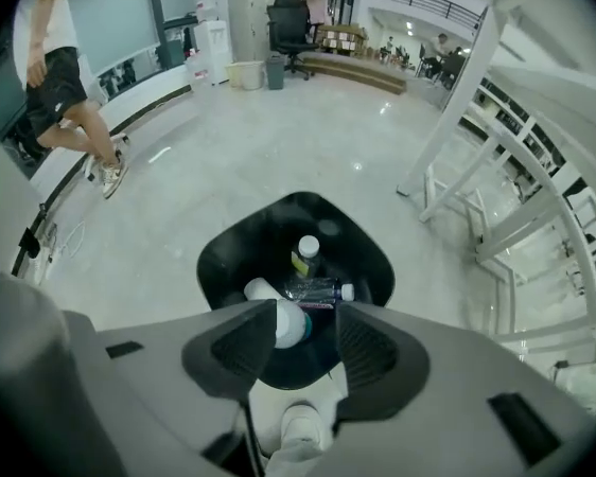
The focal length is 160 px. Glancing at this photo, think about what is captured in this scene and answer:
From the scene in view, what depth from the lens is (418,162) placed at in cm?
45.3

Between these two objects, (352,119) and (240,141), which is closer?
(240,141)

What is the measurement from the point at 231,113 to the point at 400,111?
151.3 centimetres

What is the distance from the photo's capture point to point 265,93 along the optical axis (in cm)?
114.8

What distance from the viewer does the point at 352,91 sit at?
1272 millimetres

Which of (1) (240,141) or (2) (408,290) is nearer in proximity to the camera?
(2) (408,290)

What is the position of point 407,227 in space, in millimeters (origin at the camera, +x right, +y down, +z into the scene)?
(394, -34, 500)

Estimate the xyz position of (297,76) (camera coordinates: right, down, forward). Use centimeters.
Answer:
(-4.1, -217.9, 155.1)

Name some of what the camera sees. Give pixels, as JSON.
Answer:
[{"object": "clear bottle", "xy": [317, 294]}, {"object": "small green-labelled bottle", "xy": [303, 254]}, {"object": "white bottle", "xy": [290, 325]}]

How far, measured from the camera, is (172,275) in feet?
1.394

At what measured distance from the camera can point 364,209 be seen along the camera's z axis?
531mm

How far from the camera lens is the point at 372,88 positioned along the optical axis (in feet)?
4.776

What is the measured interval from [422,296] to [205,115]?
169.7 centimetres

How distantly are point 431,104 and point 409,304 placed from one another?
3044mm

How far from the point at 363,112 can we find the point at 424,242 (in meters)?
1.111

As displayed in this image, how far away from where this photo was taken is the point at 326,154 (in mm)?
676

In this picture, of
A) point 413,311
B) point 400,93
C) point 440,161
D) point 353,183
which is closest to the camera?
point 413,311

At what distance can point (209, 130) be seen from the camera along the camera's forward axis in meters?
0.818
